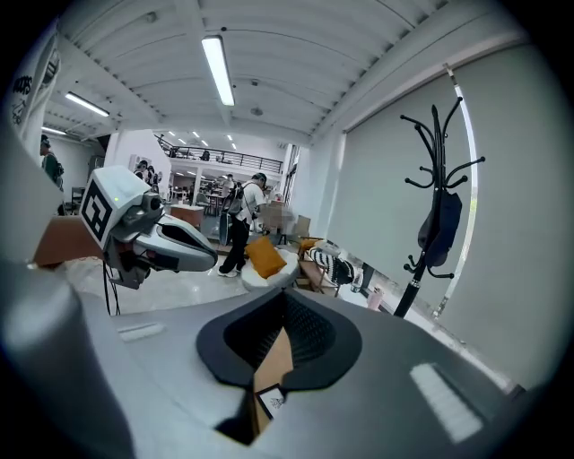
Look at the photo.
[request] Which one's further back, the spot at (x=351, y=113) or the spot at (x=291, y=229)? Answer in a sentence.
[reply] Comparing the spot at (x=351, y=113) with the spot at (x=291, y=229), the object at greater depth is the spot at (x=291, y=229).
[request] Which one's further back, the spot at (x=308, y=234) or the spot at (x=368, y=175)? Answer in a sentence.
[reply] Comparing the spot at (x=308, y=234) with the spot at (x=368, y=175), the object at greater depth is the spot at (x=308, y=234).
[request] Which one's further back, the spot at (x=333, y=116) or the spot at (x=293, y=134)? Answer in a sentence.
[reply] Comparing the spot at (x=333, y=116) with the spot at (x=293, y=134), the object at greater depth is the spot at (x=293, y=134).
[request] Is the spot at (x=261, y=307) in excess of 0.03m from the lens?
[reply] Yes
[request] Taking depth into account, what's the distance between the spot at (x=261, y=307) and the spot at (x=291, y=229), in m? Answer in a sentence.
[reply] The distance from the spot at (x=261, y=307) to the spot at (x=291, y=229) is 3.24m.
